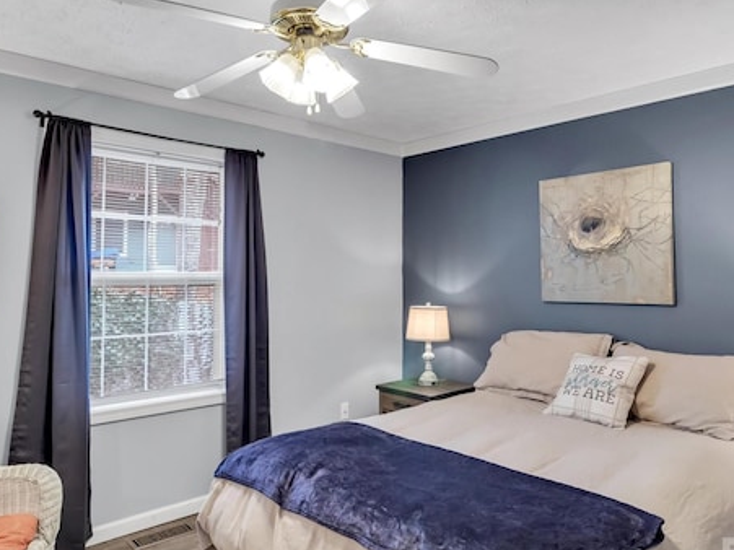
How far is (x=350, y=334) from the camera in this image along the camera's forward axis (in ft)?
14.4

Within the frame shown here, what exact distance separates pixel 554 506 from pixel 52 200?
2.69m

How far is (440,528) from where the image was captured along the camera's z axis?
1.80 m

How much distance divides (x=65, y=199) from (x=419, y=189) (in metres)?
2.63

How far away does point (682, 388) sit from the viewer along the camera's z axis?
280 centimetres

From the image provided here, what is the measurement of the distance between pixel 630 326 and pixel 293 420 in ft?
7.42

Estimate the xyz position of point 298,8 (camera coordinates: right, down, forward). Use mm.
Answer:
(-219, -854, 1802)

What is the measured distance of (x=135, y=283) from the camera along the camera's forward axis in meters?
3.38

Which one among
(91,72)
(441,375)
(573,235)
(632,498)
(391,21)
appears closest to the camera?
(632,498)

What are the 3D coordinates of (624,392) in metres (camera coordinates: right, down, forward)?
(1.27, 0.58, 2.87)

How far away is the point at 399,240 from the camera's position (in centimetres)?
477

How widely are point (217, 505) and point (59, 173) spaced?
6.04 feet

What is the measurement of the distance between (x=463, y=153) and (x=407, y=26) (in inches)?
76.3

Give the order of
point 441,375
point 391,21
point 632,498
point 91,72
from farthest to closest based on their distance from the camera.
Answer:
point 441,375 > point 91,72 > point 391,21 > point 632,498

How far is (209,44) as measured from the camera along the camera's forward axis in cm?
271

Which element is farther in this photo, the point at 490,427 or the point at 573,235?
the point at 573,235

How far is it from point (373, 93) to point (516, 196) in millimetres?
1283

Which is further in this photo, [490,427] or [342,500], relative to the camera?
[490,427]

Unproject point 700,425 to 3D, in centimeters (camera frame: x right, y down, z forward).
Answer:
(152, 68, 266)

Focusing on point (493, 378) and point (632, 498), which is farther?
point (493, 378)

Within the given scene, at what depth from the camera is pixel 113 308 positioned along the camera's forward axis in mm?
3302

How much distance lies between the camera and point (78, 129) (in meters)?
3.04

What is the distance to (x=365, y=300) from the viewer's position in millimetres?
4495
